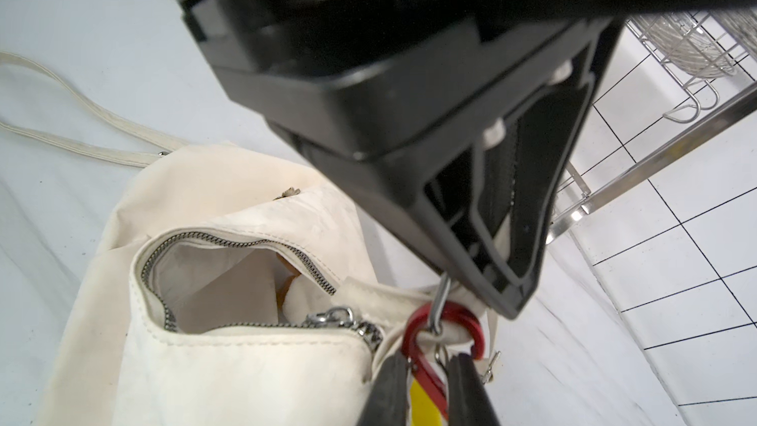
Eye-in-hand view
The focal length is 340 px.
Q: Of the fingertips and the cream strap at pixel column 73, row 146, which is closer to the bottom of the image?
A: The fingertips.
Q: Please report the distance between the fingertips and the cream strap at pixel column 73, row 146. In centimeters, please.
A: ~37.0 cm.
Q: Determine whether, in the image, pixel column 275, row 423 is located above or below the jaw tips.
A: Below.
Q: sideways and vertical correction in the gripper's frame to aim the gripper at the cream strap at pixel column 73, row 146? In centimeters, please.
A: Left 30.7 cm; down 2.1 cm.
